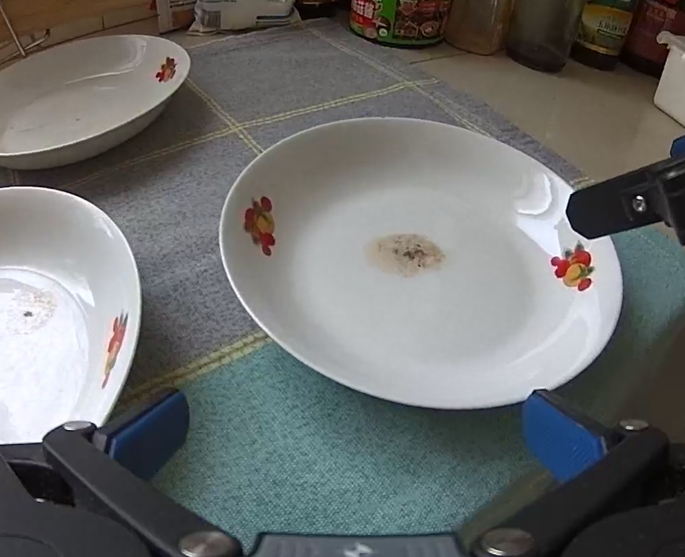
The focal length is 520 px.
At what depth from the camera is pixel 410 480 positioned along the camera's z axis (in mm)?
173

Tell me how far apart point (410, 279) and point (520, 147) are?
0.527ft

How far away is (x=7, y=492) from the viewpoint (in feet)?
0.218

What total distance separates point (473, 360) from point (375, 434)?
5.1cm

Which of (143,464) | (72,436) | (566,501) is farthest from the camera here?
(143,464)

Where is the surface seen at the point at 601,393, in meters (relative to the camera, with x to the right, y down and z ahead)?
(0.114, 0.051, 0.203)

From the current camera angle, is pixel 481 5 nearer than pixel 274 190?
No

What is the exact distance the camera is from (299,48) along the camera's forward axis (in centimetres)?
42.2

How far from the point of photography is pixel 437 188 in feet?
0.905

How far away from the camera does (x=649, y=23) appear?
0.453 meters

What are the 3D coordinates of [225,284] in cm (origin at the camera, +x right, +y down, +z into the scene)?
(-5.3, 0.3, 23.0)

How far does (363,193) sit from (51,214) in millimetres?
160

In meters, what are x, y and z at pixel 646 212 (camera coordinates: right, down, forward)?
(0.093, -0.020, 0.138)

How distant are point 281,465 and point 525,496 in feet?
0.316

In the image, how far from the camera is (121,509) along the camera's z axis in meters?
0.068

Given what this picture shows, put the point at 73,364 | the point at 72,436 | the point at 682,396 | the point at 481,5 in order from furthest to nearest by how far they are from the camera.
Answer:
the point at 481,5
the point at 682,396
the point at 73,364
the point at 72,436

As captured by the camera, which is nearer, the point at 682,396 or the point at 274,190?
the point at 274,190

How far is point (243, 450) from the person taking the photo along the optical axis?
0.580 feet

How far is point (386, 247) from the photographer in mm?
246

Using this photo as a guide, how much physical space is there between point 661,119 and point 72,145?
495 mm

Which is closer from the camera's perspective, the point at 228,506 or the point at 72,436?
the point at 72,436

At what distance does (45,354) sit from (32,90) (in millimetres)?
261

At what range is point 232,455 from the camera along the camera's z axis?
175 mm
